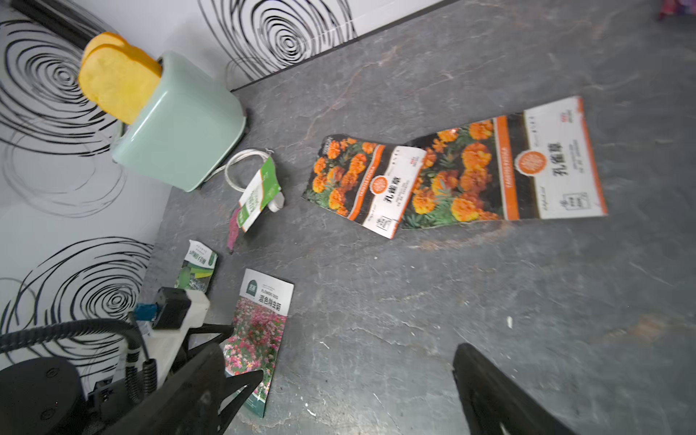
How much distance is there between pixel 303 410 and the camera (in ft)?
1.000

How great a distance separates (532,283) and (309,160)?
1.093 feet

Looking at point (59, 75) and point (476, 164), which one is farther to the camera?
point (59, 75)

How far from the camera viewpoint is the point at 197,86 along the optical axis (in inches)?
17.38

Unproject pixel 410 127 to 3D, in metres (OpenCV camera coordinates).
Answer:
(0.095, -0.113, 0.329)

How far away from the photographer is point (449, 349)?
24.0cm

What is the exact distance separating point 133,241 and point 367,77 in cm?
71.6

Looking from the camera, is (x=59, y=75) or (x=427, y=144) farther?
(x=59, y=75)

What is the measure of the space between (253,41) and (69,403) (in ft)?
1.947

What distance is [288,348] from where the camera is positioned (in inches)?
13.35

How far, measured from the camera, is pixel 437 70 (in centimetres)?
32.8

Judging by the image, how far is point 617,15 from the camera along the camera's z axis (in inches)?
9.38

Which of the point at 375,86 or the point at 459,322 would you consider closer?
the point at 459,322

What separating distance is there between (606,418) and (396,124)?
32.7 cm

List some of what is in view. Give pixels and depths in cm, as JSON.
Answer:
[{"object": "toaster-side marigold packet", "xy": [354, 181], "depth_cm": 34.5}]

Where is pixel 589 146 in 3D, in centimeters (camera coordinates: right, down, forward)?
(22.7, -5.9, 22.1)

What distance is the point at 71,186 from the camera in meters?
0.564

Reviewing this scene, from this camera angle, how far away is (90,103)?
587 millimetres
